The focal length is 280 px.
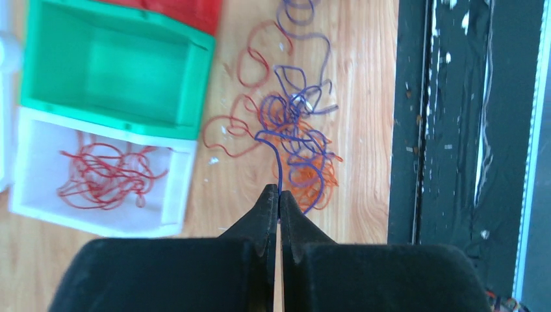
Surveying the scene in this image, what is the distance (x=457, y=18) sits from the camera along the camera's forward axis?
32.0 cm

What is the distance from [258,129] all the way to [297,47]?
0.363ft

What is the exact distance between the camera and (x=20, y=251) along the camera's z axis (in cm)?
40.8

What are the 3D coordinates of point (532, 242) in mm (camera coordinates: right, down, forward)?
(310, 103, 342)

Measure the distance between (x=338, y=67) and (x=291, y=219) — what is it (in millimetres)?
281

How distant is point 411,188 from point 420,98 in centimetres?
11.3

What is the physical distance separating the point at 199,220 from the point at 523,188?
40.7 centimetres

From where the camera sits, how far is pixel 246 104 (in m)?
0.353

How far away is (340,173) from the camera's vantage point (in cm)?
35.4

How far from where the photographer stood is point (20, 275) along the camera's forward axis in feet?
1.353

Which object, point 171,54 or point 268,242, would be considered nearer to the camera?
point 268,242

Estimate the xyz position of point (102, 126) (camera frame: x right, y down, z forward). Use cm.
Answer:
(-18.6, -3.4, 29.1)

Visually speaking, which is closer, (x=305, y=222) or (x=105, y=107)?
(x=305, y=222)

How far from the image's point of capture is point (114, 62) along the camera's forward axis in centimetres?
35.9

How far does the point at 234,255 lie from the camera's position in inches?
1.36

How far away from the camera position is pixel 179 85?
1.164ft

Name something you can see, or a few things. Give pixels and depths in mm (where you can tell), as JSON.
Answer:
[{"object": "worktop", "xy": [367, 71], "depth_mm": 336}, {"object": "cables", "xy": [299, 143]}, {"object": "purple strand", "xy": [280, 170]}]

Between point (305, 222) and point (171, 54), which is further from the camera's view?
point (171, 54)
